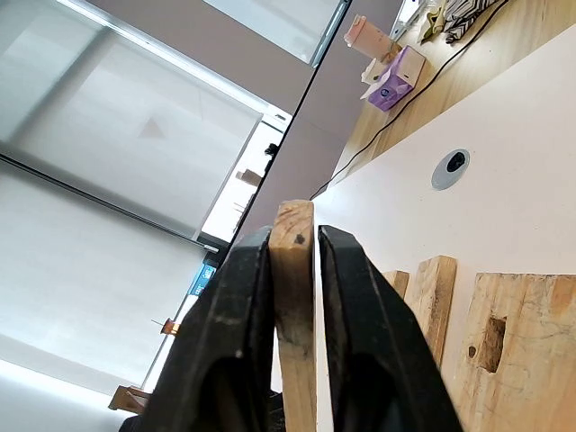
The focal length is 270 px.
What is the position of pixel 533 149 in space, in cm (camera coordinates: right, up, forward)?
(22.1, 6.8, 25.1)

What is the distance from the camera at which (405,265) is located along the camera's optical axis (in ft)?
1.138

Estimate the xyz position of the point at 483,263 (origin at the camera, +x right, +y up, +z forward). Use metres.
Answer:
(0.171, -0.035, 0.247)

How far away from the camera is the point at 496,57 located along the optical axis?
1.289 feet

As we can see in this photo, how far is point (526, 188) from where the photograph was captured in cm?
24.1

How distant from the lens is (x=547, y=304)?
161mm

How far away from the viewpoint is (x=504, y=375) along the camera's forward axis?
0.165m

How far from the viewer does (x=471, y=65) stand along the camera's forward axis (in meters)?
0.448

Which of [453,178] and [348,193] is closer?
[453,178]

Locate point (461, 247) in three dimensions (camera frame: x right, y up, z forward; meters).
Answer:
(0.169, -0.024, 0.278)

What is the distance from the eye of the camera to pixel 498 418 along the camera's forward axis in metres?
0.157

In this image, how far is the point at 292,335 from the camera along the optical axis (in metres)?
0.095

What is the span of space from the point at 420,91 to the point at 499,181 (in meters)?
0.398

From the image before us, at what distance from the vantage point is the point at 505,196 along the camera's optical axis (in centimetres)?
25.7

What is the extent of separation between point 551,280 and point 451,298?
0.104 metres

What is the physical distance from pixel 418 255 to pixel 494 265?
0.097 m

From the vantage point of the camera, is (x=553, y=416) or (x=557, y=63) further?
(x=557, y=63)

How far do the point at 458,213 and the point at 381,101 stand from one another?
52.4 centimetres

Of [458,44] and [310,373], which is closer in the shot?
[310,373]

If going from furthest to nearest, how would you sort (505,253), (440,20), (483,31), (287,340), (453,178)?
(440,20) > (483,31) > (453,178) > (505,253) > (287,340)

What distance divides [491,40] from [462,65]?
0.188 feet

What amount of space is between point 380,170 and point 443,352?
38.6 centimetres

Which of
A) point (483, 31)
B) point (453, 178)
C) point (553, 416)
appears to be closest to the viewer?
point (553, 416)
